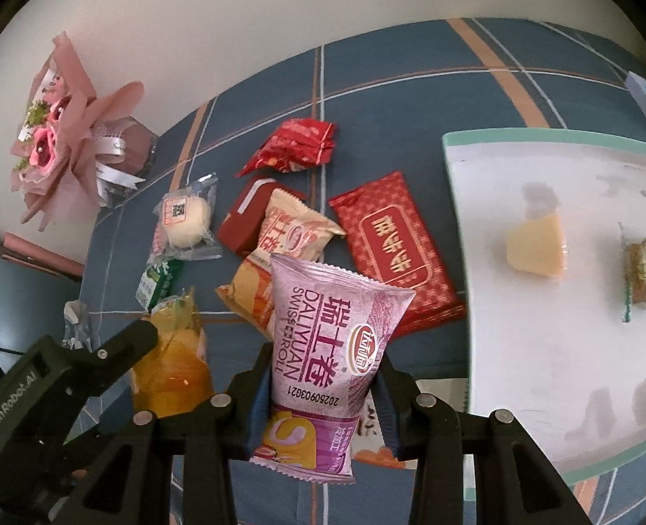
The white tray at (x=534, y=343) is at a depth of 4.6 inches.
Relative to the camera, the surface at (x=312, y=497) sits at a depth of 5.4 inches.
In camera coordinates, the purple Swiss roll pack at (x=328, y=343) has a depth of 3.5 inches.
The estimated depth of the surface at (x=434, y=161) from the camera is 7.0 inches.
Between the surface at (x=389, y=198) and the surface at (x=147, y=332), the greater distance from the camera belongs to the surface at (x=389, y=198).
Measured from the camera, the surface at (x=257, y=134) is 10.8 inches away.
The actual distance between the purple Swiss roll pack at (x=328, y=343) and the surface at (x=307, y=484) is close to 5.5 inches.
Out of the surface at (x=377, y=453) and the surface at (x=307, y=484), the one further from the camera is the surface at (x=307, y=484).
